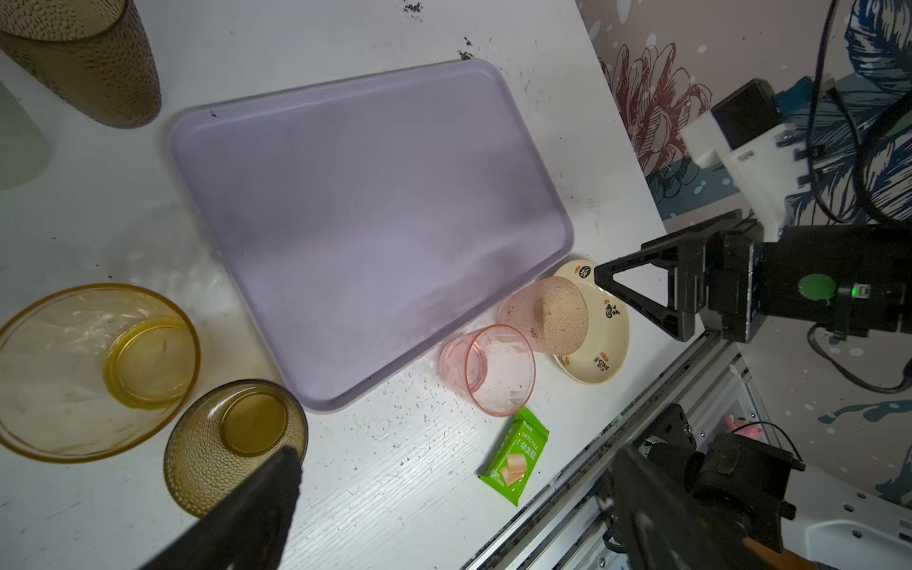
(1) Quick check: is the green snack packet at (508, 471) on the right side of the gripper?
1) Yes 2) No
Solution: 1) Yes
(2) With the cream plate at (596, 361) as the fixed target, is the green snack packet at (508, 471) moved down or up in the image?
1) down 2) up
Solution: 2) up
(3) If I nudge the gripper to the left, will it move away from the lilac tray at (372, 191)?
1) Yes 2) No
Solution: 2) No
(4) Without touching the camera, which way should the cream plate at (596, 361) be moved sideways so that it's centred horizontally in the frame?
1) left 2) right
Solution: 1) left
